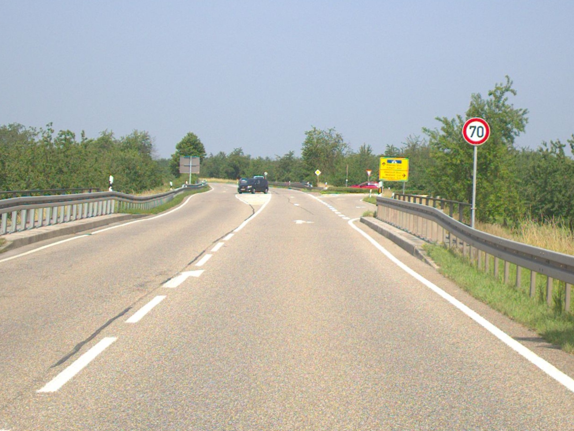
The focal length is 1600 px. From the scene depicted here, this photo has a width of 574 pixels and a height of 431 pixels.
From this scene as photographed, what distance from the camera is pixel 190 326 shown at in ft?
55.7

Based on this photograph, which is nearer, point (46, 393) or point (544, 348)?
point (46, 393)

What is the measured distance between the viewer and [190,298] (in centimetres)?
2100

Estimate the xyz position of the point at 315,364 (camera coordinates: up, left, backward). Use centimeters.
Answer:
(-125, -24, -1348)

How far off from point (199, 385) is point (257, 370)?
105 cm

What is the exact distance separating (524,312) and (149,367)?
6393 mm

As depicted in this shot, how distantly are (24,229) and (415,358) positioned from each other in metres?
24.7

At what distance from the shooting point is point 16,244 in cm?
3372

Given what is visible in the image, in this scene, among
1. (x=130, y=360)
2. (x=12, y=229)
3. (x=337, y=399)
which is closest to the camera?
(x=337, y=399)

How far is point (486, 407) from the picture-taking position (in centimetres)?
1092

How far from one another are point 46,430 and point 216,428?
1.03 metres

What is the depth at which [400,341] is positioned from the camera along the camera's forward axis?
51.4 ft

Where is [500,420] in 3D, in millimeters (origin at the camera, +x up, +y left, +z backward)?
(-1329, -1391, -10427)

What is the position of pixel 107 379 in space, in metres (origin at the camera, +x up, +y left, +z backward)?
(-1.25, 1.38, -12.35)

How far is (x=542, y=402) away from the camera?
37.1 feet

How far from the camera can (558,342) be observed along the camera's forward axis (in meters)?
15.6

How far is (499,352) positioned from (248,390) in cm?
346

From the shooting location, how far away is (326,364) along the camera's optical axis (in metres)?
13.5

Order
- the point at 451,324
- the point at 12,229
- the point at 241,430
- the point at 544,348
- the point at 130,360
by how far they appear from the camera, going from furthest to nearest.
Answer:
the point at 12,229, the point at 451,324, the point at 544,348, the point at 130,360, the point at 241,430

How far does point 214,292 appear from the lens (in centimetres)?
2215

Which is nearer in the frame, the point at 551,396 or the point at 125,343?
the point at 551,396

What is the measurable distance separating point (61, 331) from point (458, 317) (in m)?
4.80

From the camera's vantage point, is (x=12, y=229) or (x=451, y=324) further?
(x=12, y=229)
